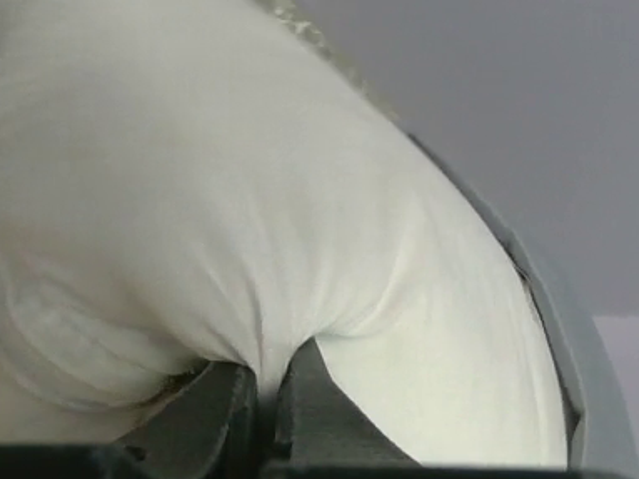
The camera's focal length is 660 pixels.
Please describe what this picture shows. The picture is a close view of dark gripper jaws pinching a soft, off-white piece of material, with a plain grey surface behind it.
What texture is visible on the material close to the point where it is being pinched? The material is gathered into creases and folds that spread out from that point.
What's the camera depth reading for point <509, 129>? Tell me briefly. Depth: 632 mm.
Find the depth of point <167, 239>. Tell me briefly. Close to 138 mm.
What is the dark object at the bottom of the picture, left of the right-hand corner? The jaws of a gripper
